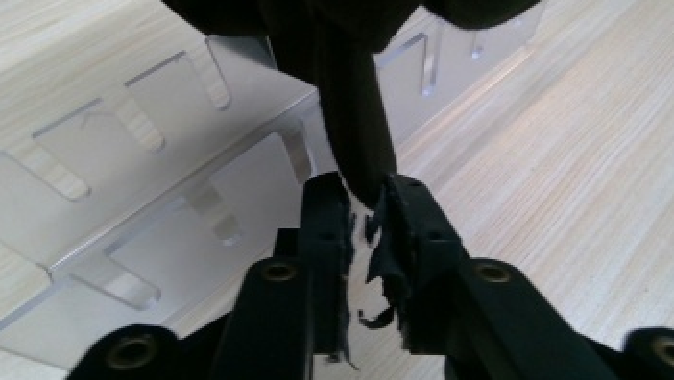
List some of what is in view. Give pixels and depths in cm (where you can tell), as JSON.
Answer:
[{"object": "cap", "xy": [352, 102], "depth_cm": 8.8}, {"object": "slotted acrylic stand", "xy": [110, 167]}]

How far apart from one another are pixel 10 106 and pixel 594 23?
0.393 m

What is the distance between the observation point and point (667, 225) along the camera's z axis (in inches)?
7.99

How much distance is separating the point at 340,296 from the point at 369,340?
0.112 meters

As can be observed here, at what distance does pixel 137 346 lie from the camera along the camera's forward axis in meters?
0.061

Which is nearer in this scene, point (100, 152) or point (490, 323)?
point (490, 323)

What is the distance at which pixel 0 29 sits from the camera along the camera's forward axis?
311 mm

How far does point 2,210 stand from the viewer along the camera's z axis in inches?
6.39

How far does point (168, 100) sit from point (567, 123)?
0.214 m

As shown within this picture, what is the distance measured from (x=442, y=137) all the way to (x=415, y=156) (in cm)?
2.1

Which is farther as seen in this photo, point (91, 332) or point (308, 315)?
point (91, 332)

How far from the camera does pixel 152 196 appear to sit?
21.1 cm

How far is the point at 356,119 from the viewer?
3.55 inches

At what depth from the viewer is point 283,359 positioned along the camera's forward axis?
0.054 meters

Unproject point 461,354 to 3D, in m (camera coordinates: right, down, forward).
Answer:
(0.023, 0.030, 0.076)

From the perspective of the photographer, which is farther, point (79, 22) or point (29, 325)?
point (79, 22)

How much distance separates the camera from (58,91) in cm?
27.3

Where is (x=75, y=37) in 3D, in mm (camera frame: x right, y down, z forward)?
(-195, -114, 303)
